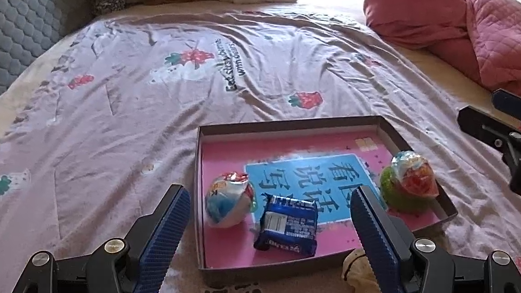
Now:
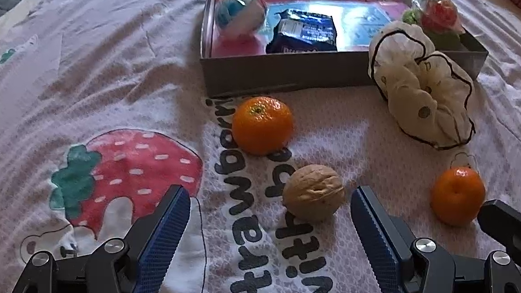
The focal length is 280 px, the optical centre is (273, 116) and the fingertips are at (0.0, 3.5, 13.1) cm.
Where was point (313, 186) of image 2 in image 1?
out of view
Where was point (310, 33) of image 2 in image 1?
[293, 228]
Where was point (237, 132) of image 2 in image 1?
out of view
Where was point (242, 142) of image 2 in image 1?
out of view
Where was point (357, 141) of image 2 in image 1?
out of view
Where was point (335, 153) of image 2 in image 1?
out of view
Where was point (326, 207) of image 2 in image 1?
out of view
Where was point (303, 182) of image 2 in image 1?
out of view
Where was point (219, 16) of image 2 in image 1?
[211, 213]
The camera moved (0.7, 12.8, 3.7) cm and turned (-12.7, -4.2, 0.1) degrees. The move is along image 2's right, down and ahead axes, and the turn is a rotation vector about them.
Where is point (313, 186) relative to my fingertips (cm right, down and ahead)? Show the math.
In image 1: out of view, so can't triangulate
Estimated depth ≈ 14.6 cm
Right of the camera ≈ 2.2 cm
Down from the camera ≈ 3.8 cm
Offset = (right, down, depth) - fingertips = (2.2, 3.8, 14.6) - (0.0, 3.5, 13.1) = (2.2, 0.3, 1.5) cm
Between the fingers? maybe
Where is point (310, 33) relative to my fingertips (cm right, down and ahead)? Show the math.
In image 1: (293, 228)
Lens distortion: too large to triangulate
Estimated depth ≈ 24.4 cm
Right of the camera ≈ 3.4 cm
Down from the camera ≈ -7.5 cm
Offset = (right, down, depth) - fingertips = (3.4, -7.5, 24.4) - (0.0, 3.5, 13.1) = (3.4, -11.0, 11.3) cm
Between the fingers? no
